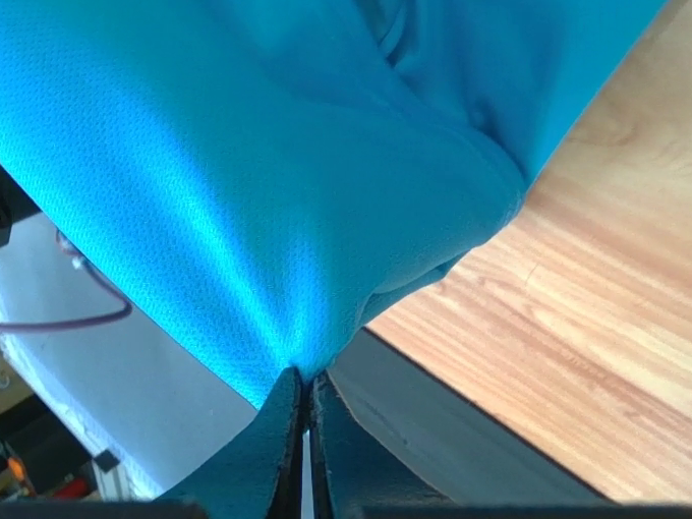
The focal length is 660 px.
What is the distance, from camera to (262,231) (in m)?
0.148

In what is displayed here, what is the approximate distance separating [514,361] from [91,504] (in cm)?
29.6

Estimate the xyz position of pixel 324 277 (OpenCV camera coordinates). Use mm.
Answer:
(-5, 4, 146)

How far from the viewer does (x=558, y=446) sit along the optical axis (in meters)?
0.318

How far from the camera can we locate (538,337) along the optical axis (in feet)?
0.973

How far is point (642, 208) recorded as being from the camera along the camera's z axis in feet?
0.785

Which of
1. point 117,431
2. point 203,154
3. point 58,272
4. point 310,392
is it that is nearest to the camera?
point 310,392

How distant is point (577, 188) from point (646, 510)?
0.767ft

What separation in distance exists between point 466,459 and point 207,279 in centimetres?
25.9

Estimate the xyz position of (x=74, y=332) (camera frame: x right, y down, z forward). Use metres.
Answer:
(-0.317, 0.085, 0.746)

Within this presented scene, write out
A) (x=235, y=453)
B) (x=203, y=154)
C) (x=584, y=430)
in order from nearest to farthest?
1. (x=235, y=453)
2. (x=203, y=154)
3. (x=584, y=430)

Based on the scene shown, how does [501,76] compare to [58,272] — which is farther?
[58,272]

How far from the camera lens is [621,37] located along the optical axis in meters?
0.210

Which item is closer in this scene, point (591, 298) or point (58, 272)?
point (591, 298)

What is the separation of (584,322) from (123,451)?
712 millimetres

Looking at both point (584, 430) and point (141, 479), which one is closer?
point (584, 430)

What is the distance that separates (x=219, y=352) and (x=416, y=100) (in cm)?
13.4

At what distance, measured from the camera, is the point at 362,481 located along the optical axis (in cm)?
8.0

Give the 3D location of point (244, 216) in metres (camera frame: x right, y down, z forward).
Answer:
(-0.023, -0.010, 0.148)

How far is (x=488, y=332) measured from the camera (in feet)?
1.034

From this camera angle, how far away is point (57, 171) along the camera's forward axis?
0.502ft

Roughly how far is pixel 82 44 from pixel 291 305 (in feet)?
0.258

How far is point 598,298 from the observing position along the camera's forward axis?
0.877 ft
